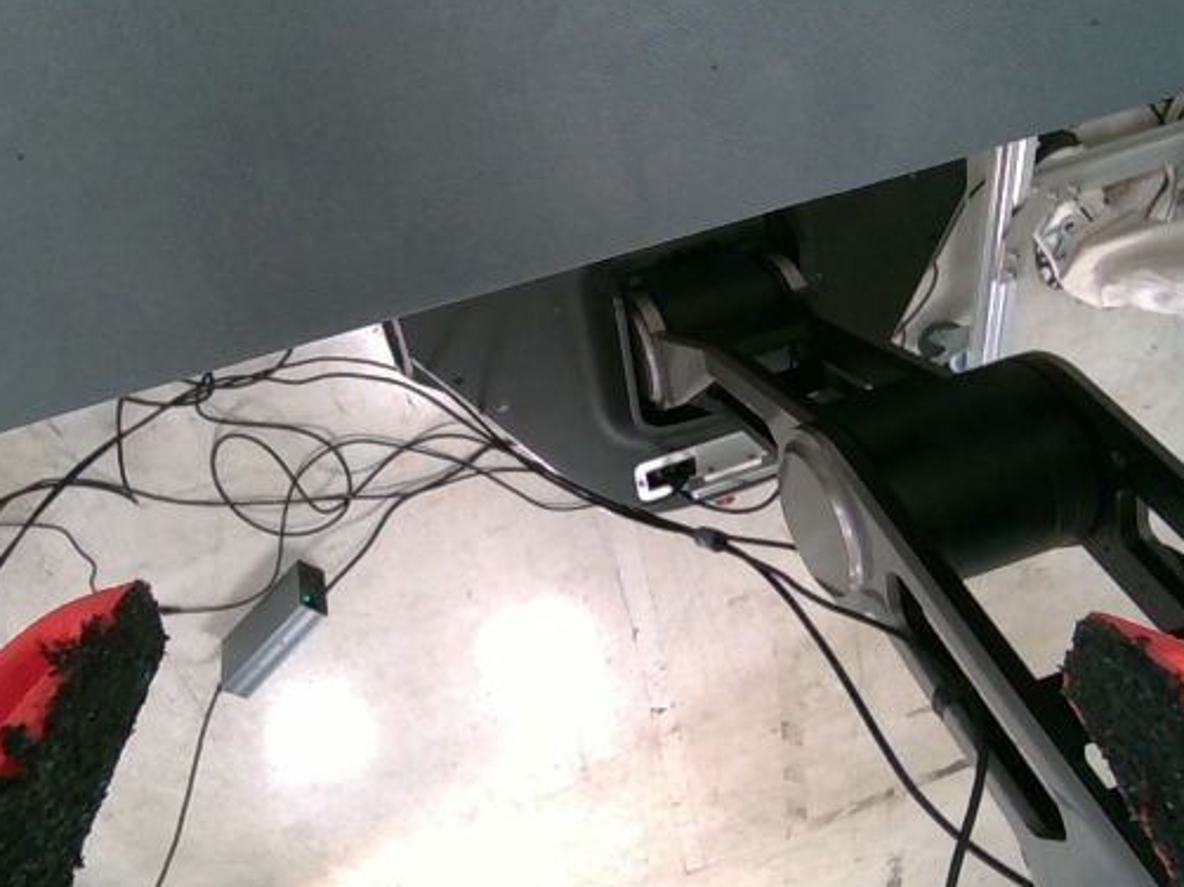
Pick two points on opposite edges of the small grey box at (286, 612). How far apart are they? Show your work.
Physical size ≈ 23.9 cm
Edge pixels: (219, 686), (323, 573)
Apparent size = √((323 - 219)² + (686 - 573)²) = 154 px
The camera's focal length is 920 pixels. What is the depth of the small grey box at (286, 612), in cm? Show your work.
Distance = focal length × physical size / apparent size = 920 × 23.9 / 154 = 142.8 cm
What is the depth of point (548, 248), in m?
0.22
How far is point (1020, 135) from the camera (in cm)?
24.5
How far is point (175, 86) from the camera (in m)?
0.18
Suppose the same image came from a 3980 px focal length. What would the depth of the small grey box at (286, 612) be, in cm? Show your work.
Distance = focal length × physical size / apparent size = 3980 × 23.9 / 154 = 617.7 cm
